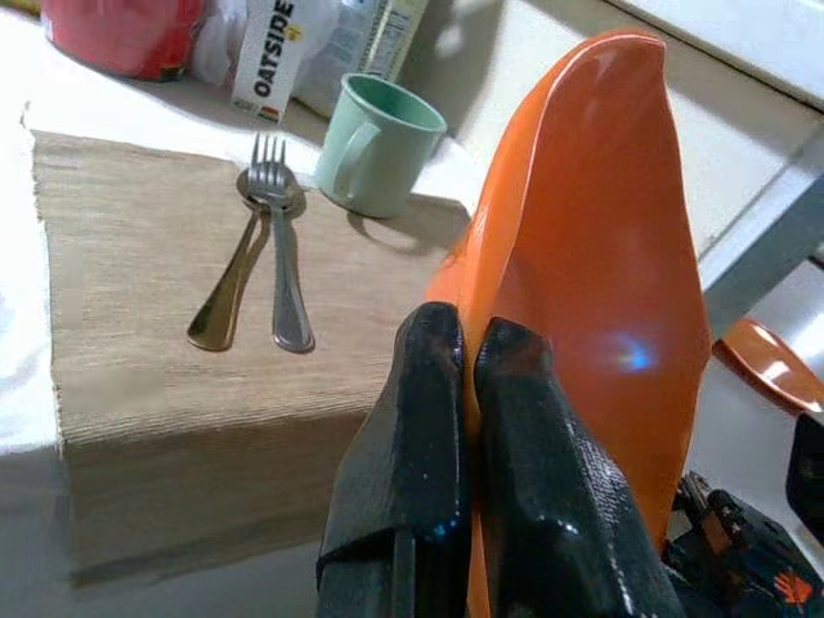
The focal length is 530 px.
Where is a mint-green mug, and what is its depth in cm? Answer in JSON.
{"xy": [375, 160], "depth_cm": 37.1}
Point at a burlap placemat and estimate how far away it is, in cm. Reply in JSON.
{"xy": [169, 323], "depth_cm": 24.3}
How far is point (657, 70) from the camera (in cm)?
15.4
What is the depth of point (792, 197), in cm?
30.8
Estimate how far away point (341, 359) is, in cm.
27.6
